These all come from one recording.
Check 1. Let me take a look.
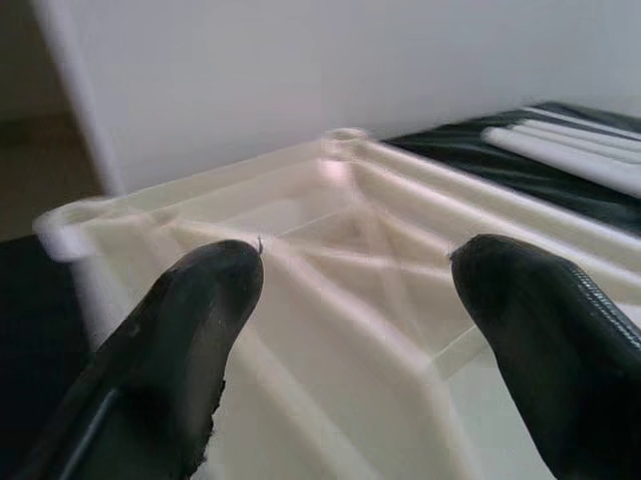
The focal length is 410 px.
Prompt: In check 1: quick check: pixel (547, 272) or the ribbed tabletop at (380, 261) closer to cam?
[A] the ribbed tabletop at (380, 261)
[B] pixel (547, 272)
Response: B

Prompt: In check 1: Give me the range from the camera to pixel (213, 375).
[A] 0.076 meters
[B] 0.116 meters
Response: A

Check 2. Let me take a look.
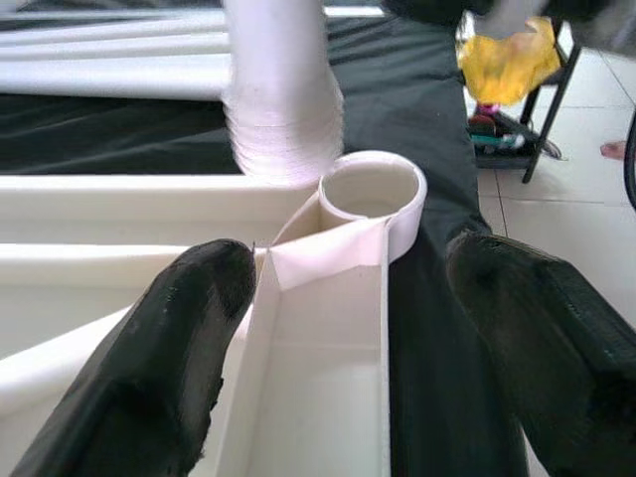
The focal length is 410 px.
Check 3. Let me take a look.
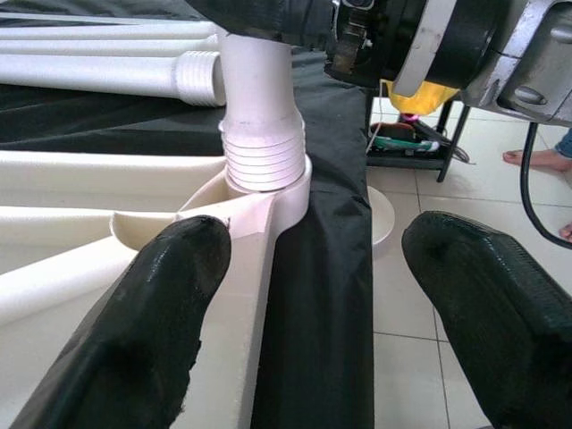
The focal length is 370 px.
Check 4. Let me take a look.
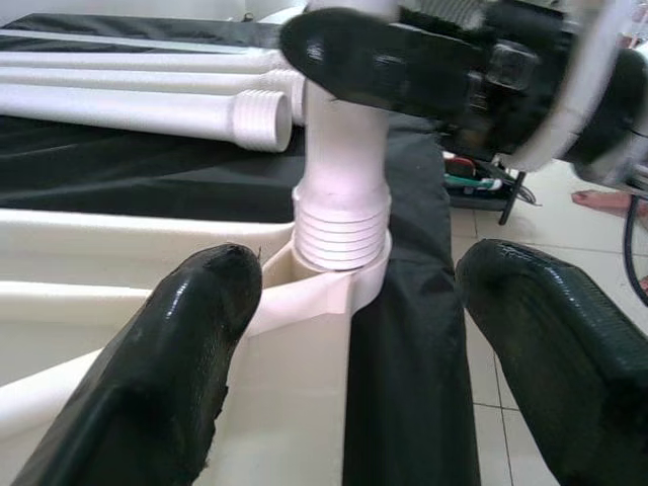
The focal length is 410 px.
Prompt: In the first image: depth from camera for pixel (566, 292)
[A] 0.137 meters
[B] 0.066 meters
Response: B

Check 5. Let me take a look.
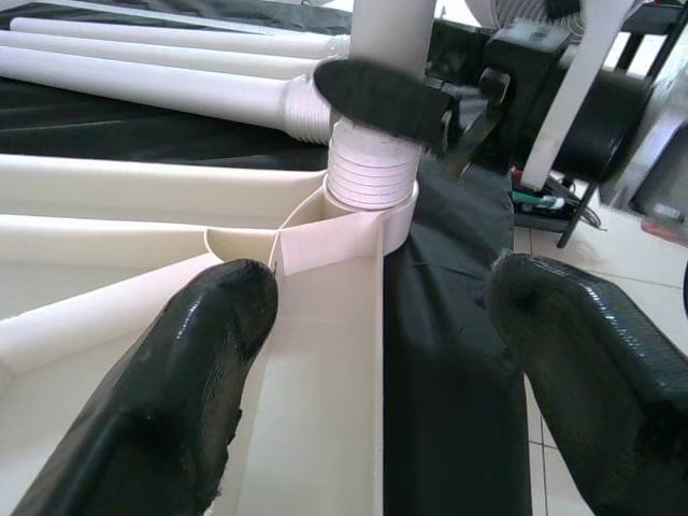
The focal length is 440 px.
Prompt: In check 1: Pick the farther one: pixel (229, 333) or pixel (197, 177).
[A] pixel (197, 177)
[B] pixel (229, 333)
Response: A

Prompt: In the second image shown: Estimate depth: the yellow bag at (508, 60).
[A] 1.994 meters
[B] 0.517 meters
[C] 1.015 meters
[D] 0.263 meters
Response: C

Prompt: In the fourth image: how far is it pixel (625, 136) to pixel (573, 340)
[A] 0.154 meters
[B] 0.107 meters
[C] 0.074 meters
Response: B

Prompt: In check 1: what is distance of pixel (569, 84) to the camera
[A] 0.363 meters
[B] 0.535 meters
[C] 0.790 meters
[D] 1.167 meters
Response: C

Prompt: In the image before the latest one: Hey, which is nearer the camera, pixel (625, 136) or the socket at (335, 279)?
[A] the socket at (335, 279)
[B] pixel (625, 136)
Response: B

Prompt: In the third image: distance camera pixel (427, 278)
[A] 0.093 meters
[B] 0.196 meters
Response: A

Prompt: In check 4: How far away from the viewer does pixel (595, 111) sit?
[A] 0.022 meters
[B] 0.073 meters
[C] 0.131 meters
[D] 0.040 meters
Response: C

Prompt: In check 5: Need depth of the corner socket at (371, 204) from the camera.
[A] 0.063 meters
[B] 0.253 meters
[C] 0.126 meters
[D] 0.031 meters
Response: B

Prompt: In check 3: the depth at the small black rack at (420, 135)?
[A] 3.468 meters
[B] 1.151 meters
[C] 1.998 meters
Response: B

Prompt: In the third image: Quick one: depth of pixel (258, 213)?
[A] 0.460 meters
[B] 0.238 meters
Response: B

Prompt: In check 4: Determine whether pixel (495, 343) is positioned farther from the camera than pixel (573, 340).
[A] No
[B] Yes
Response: B

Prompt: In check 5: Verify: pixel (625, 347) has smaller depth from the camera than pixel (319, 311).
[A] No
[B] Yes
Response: B

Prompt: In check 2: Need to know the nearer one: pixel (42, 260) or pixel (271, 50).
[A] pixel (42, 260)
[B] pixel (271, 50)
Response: B

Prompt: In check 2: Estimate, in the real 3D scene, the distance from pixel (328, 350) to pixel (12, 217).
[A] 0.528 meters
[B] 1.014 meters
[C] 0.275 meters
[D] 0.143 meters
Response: C

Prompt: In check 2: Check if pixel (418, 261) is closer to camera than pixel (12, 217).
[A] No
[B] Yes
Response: B

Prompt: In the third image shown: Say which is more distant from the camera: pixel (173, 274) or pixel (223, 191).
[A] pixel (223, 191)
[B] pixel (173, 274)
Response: A

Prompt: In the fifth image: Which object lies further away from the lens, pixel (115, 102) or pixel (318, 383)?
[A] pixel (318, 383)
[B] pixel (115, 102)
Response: B

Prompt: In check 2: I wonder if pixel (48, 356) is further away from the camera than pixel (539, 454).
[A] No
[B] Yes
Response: B

